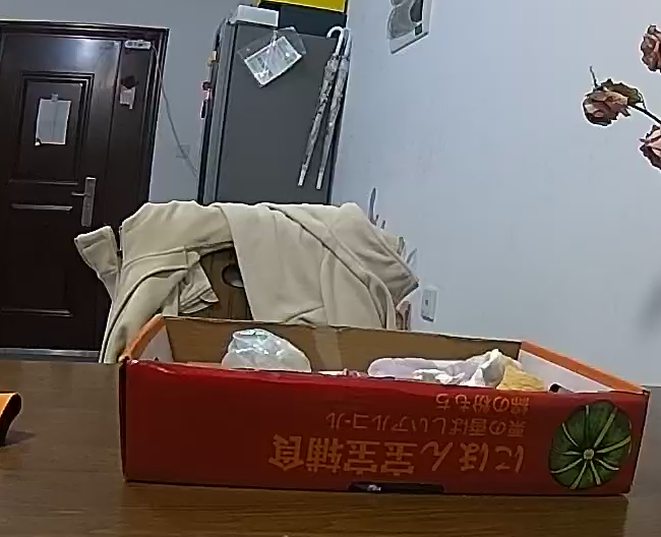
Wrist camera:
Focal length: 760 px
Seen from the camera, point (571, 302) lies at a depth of 1.48 metres.
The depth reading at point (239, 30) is 3.22 metres.
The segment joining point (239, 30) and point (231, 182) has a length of 0.68 metres.
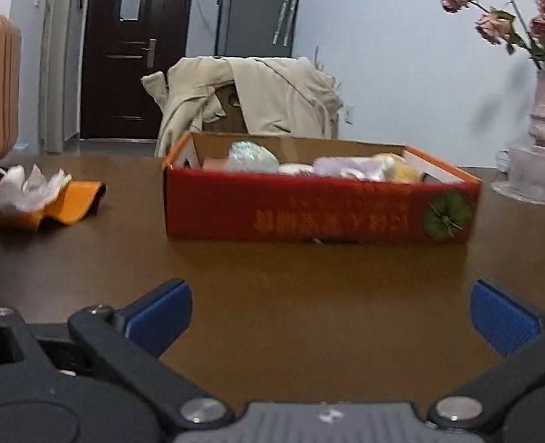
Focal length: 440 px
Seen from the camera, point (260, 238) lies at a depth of 0.43 metres.
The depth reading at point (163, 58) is 4.48 metres.
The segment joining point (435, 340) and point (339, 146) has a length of 0.40 metres.
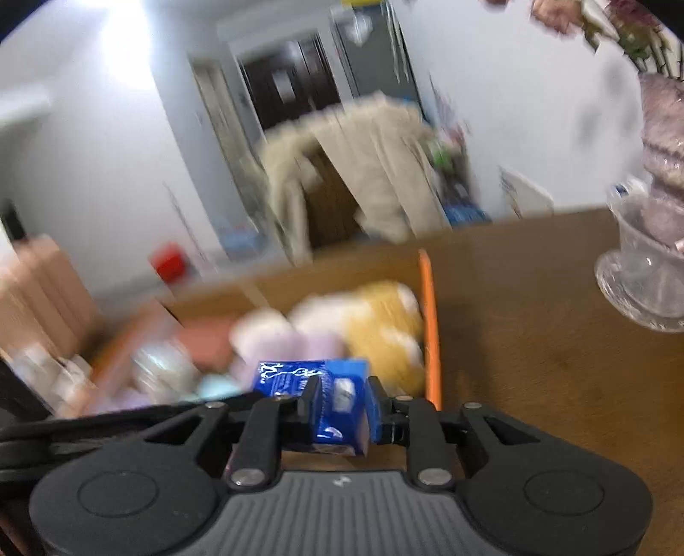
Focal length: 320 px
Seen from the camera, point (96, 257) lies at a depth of 2.69 metres.
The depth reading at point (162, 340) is 0.35 metres.
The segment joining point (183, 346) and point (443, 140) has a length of 1.77 metres.
